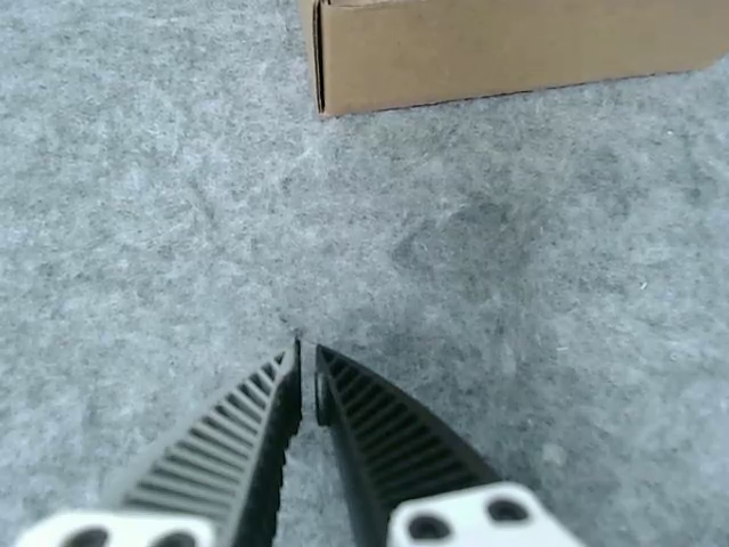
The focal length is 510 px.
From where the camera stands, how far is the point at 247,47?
0.171 meters

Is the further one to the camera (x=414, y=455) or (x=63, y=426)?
(x=63, y=426)

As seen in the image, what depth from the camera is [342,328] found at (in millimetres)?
149

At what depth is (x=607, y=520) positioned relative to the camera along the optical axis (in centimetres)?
13.7

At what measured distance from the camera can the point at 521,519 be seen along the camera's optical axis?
73 mm

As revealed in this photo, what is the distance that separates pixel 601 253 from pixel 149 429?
0.456 feet

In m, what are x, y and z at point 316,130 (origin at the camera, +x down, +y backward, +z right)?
(-0.047, -0.164, -0.015)

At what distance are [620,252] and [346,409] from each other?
98 millimetres

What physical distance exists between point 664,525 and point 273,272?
0.418 feet

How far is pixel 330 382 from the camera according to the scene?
113mm

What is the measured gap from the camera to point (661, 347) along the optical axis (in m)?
0.146

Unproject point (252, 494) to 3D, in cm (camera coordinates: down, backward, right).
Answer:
(3.5, -8.3, -1.8)

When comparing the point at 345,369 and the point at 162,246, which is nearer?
the point at 345,369

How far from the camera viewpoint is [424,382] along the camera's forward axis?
0.476ft

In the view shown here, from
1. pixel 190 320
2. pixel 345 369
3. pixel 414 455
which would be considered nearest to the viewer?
pixel 414 455

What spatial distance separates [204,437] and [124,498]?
18 millimetres

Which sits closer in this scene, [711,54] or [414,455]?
[414,455]

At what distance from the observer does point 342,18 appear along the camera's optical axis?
12.6 centimetres

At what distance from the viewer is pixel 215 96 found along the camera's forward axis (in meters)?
0.167

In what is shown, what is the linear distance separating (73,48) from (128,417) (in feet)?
0.407

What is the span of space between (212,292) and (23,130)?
3.34 inches

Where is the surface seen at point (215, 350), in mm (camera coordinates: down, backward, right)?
(21, -148, -43)

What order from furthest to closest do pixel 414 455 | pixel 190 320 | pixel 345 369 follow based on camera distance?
pixel 190 320 > pixel 345 369 > pixel 414 455
